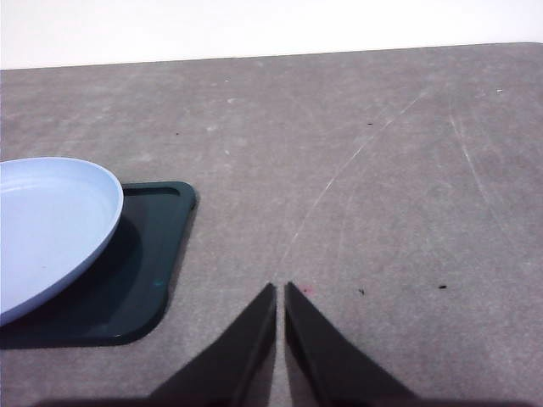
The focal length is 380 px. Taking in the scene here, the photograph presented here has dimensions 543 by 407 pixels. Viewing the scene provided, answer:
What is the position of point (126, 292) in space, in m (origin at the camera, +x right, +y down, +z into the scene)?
(-0.101, 0.060, 0.255)

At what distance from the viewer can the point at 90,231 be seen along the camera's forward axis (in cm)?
29.7

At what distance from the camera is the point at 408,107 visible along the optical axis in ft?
1.560

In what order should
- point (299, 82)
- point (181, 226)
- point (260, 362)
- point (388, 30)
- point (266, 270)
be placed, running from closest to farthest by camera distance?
point (260, 362) < point (266, 270) < point (181, 226) < point (299, 82) < point (388, 30)

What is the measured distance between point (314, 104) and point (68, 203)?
1.010 ft

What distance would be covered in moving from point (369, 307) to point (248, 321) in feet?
0.544

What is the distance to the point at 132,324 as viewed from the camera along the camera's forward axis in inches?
9.18

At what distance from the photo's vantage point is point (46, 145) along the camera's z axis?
0.438 meters

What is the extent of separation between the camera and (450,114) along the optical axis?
0.455 meters

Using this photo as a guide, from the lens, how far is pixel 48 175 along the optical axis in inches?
13.64

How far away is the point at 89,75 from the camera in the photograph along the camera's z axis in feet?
2.060

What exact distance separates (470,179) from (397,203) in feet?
0.262

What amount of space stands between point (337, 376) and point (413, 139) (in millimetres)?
378

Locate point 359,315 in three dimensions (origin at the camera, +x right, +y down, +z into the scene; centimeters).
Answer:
(5.0, 7.0, 23.8)

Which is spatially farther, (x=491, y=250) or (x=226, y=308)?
(x=491, y=250)

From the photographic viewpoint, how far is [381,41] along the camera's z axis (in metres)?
0.654

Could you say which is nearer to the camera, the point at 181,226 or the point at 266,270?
the point at 266,270

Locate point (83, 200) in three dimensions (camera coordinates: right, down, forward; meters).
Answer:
(-0.166, -0.002, 0.327)

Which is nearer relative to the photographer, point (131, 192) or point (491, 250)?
point (491, 250)

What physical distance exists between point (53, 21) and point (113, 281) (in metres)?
0.559

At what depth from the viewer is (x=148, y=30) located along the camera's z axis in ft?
2.083

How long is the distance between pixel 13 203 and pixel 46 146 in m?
0.129

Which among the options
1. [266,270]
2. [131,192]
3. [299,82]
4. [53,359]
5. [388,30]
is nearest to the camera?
[53,359]
